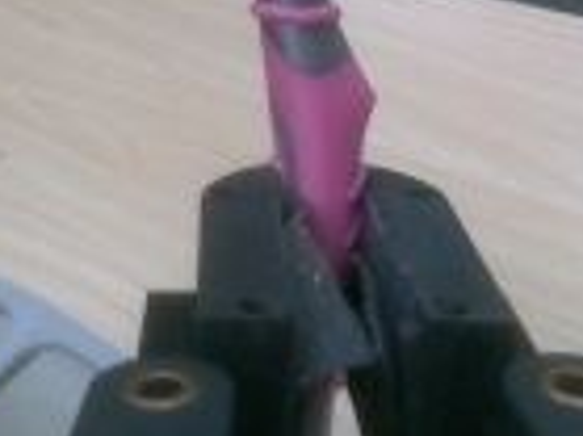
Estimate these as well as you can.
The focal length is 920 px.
deeper of the point at (169, 69) and the point at (299, 140):
point at (169, 69)
sensor-to-point at (287, 56) distance (millimetres):
95
closer to viewer the point at (308, 165) vs the point at (568, 345):
point at (308, 165)
camera depth of the point at (278, 329) (millimetres):
76
depth reading for the point at (400, 203) (millimetres):
96
